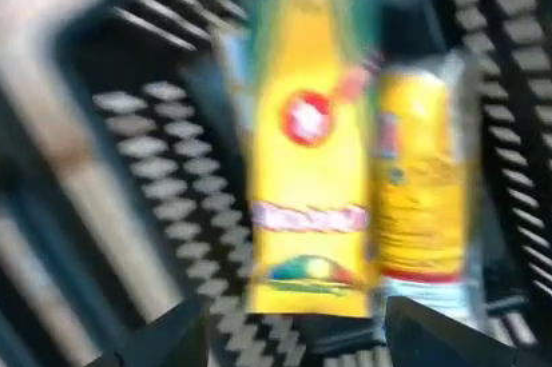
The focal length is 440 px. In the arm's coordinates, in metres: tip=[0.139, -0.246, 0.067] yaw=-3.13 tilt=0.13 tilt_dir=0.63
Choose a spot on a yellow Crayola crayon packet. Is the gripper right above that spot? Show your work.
Yellow Crayola crayon packet: at (310, 55)
Going straight down, the gripper lands at: (297, 264)
Error right in the image ≈ 0.002 m
Error up in the image ≈ 0.060 m
Image right, in the arm's axes = (cos(yaw), sin(yaw)) = (cos(-3.13), sin(-3.13)) = (-1.000, -0.012)
Image up, in the arm's axes = (-sin(yaw), cos(yaw)) = (0.012, -1.000)
Move = error right × image right + error up × image up = 0.002 × (-1.000, -0.012) + 0.060 × (0.012, -1.000) = (-0.001, -0.060) m
New position = tip + move = (0.139, -0.246) + (-0.001, -0.060) = (0.138, -0.306) m
Distance to move = √((-0.001)² + (-0.060)²) = 0.060 m
Lined up (within 0.02 m)? 0.060 ≥ 0.02, so no
